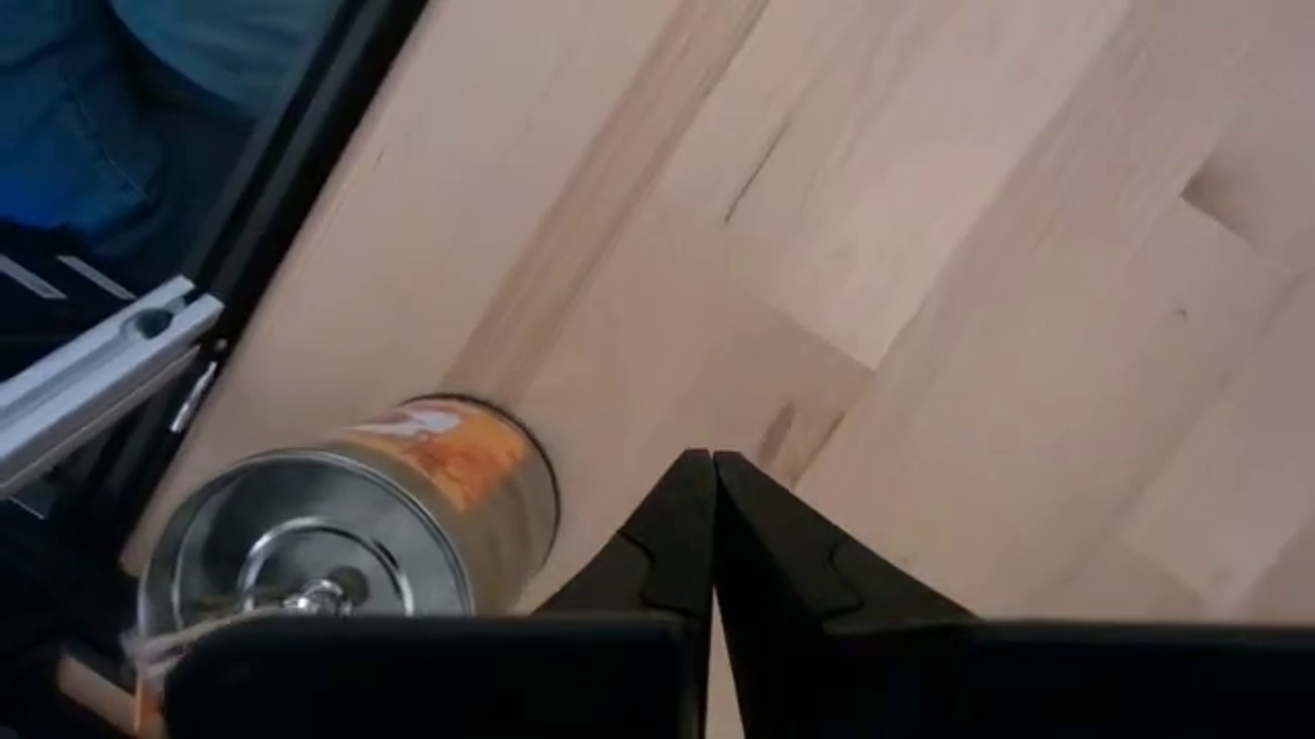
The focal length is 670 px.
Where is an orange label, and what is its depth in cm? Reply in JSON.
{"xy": [440, 434], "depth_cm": 18.3}
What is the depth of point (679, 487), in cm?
8.8
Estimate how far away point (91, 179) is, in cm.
42.9
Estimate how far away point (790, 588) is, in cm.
6.5
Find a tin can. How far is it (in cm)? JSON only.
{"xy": [391, 520], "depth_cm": 14.7}
